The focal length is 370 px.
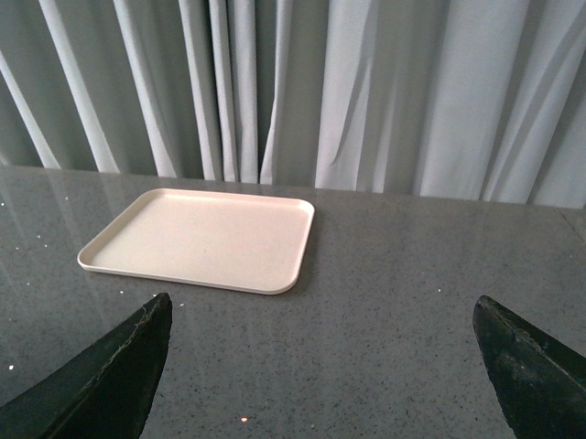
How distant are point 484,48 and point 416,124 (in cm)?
14.7

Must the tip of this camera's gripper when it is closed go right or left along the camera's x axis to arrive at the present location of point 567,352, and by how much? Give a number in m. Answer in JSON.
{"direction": "right", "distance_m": 0.049}

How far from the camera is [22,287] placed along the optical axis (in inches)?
18.04

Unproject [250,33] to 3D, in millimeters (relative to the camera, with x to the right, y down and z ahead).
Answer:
(-65, -289, 550)

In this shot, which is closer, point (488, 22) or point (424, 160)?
point (488, 22)

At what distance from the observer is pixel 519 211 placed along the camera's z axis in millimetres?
612

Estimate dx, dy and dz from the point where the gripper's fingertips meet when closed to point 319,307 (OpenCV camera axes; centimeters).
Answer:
(2.2, 7.6, 32.7)

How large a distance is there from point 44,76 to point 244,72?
1.347 ft

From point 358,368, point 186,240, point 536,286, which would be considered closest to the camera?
point 358,368

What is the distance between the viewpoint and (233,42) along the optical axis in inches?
22.24

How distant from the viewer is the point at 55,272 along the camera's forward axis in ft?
1.587

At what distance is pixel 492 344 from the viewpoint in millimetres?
91

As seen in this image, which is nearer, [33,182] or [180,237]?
[180,237]

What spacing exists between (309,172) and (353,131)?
12.8 cm

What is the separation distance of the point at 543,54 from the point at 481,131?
4.78 inches

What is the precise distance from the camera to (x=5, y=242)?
0.541 metres

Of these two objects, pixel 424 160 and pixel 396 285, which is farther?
pixel 424 160

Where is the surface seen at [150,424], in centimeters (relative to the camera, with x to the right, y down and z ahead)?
(-12.3, 17.4, 31.2)

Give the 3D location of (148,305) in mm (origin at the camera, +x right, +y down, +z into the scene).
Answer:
(-36, 20, 89)

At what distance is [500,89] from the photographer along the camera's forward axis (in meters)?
0.512

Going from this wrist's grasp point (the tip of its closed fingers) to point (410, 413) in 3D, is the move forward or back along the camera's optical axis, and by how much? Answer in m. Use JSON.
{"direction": "forward", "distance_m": 0.219}

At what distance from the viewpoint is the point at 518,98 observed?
0.523 meters

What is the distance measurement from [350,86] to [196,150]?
333mm

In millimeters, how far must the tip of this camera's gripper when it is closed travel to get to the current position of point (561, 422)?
56

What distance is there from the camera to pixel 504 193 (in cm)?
62.1

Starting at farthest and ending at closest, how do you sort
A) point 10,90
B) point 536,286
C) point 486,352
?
point 10,90 > point 536,286 > point 486,352

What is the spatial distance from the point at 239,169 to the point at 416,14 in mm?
386
